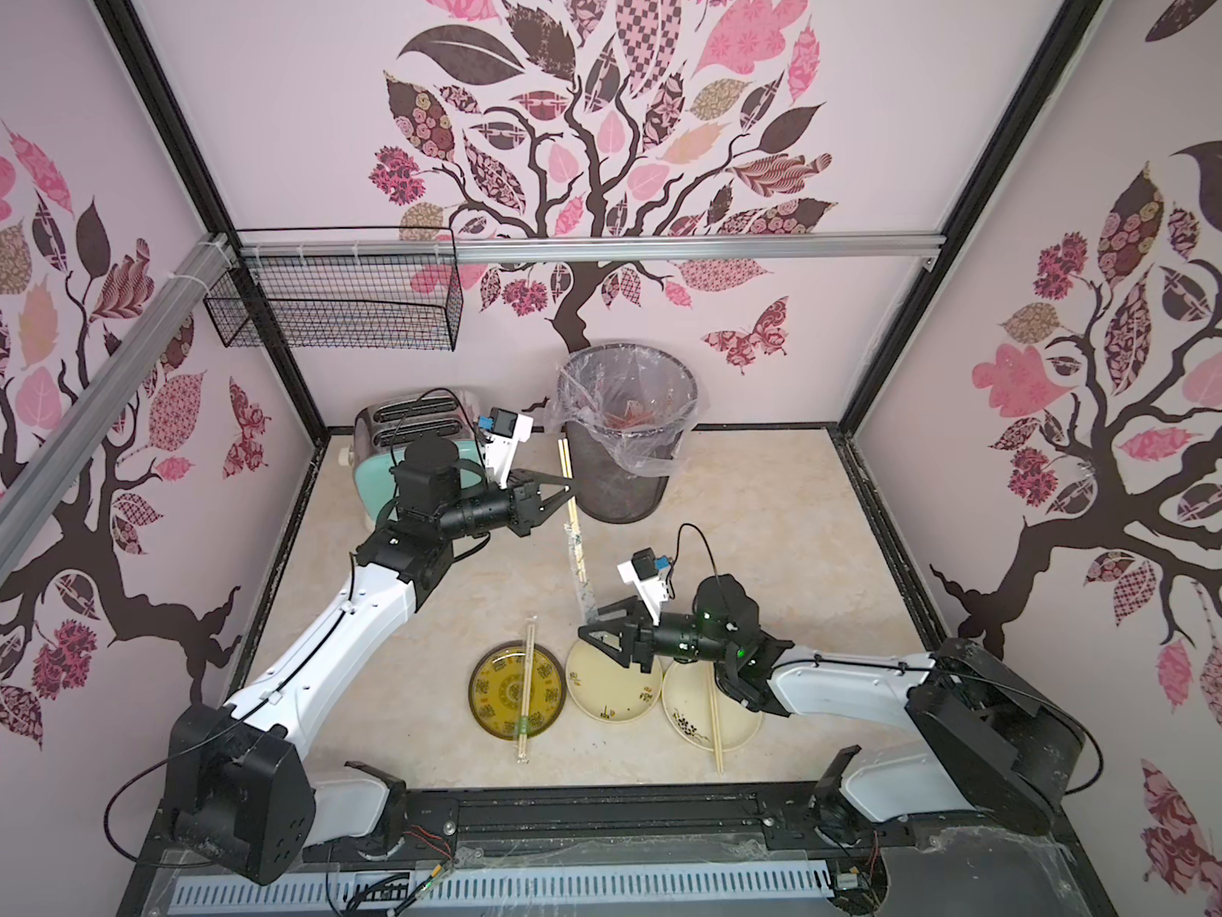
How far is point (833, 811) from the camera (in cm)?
65.9
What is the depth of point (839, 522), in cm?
108.6
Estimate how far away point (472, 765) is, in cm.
81.1
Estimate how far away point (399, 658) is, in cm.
93.0
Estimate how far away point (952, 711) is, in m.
0.451
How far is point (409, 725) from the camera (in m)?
0.842
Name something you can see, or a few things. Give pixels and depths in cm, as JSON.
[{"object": "dark green yellow plate", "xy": [497, 679], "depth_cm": 88.3}, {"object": "black base rail", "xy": [585, 818], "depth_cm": 76.6}, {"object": "wrapped chopsticks on green plate", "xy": [529, 656], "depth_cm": 88.4}, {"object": "black mesh trash bin", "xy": [626, 409], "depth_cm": 109.4}, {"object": "clear plastic bin liner", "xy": [639, 401], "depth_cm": 107.0}]
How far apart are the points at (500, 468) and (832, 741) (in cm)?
64.1
